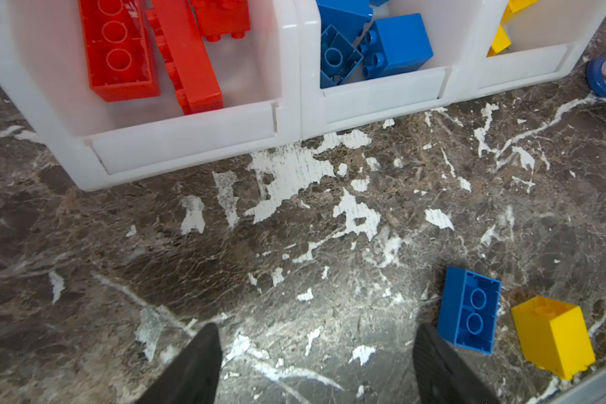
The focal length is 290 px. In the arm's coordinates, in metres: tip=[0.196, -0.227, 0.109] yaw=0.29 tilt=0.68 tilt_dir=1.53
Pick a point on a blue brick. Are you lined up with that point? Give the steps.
Blue brick: pixel (344, 7)
Spot straight below the gripper: (273, 285)
Error right in the image: about 0.040 m
Error up in the image: about 0.171 m
Image right, in the arm's axes = (cos(yaw), sin(yaw)) = (cos(0.29), sin(0.29)) = (0.958, 0.286)
Image up, in the arm's axes = (-sin(yaw), cos(yaw)) = (-0.286, 0.958)
Move = error right * image right + error up * image up = 0.040 * (0.958, 0.286) + 0.171 * (-0.286, 0.958) = (-0.011, 0.175) m
Target = tip + move = (0.196, -0.227) + (-0.011, 0.175) = (0.185, -0.052) m
Distance to move = sqrt((-0.011)^2 + 0.175^2) = 0.175 m
Lined up (within 0.02 m)? 0.175 >= 0.02, so no
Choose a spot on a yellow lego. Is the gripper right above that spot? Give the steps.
Yellow lego: pixel (553, 337)
Spot straight below the gripper: (273, 285)
Error right in the image: about 0.197 m
Error up in the image: about -0.039 m
Image right, in the arm's axes = (cos(yaw), sin(yaw)) = (cos(0.29), sin(0.29)) = (0.958, 0.286)
Image up, in the arm's axes = (-sin(yaw), cos(yaw)) = (-0.286, 0.958)
Move = error right * image right + error up * image up = 0.197 * (0.958, 0.286) + (-0.039) * (-0.286, 0.958) = (0.200, 0.019) m
Target = tip + move = (0.196, -0.227) + (0.200, 0.019) = (0.396, -0.208) m
Distance to move = sqrt(0.200^2 + 0.019^2) = 0.201 m
Lined up (within 0.02 m)? 0.201 >= 0.02, so no
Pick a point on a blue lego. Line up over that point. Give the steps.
Blue lego: pixel (468, 310)
Spot straight below the gripper: (273, 285)
Error right in the image: about 0.141 m
Error up in the image: about -0.021 m
Image right, in the arm's axes = (cos(yaw), sin(yaw)) = (cos(0.29), sin(0.29)) = (0.958, 0.286)
Image up, in the arm's axes = (-sin(yaw), cos(yaw)) = (-0.286, 0.958)
Move = error right * image right + error up * image up = 0.141 * (0.958, 0.286) + (-0.021) * (-0.286, 0.958) = (0.141, 0.020) m
Target = tip + move = (0.196, -0.227) + (0.141, 0.020) = (0.337, -0.207) m
Distance to move = sqrt(0.141^2 + 0.020^2) = 0.142 m
Already lined up (within 0.02 m)? 0.142 >= 0.02, so no
